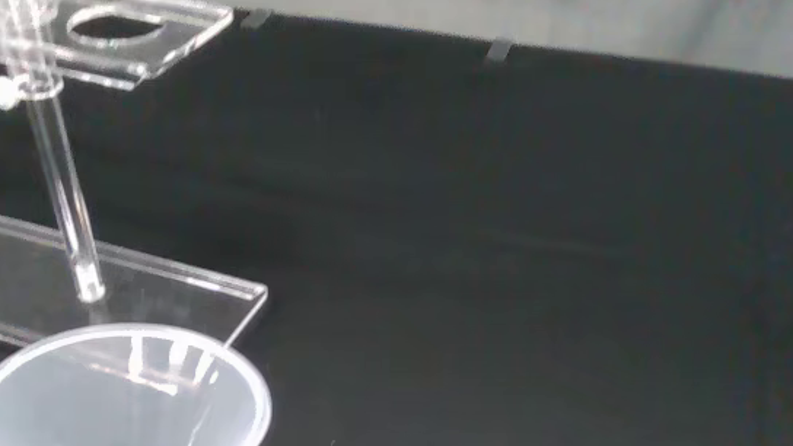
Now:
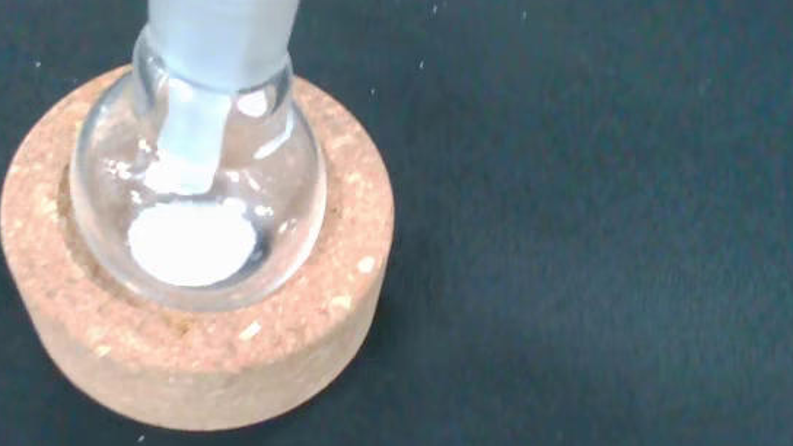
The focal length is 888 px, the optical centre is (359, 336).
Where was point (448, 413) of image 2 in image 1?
out of view
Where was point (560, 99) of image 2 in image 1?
out of view
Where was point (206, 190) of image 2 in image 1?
out of view
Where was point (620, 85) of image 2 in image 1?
out of view
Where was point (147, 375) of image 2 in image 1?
out of view
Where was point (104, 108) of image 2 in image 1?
out of view
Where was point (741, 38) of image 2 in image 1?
out of view
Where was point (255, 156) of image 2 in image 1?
out of view
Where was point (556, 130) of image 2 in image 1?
out of view
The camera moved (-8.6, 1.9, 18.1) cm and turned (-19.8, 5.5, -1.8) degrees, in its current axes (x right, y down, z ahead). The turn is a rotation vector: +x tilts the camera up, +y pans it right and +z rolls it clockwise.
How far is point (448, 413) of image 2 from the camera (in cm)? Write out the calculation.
Same point in image 1: out of view, so can't triangulate
Depth ≈ 19.7 cm
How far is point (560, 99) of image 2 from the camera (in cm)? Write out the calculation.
Same point in image 1: out of view, so can't triangulate
Depth ≈ 24.6 cm
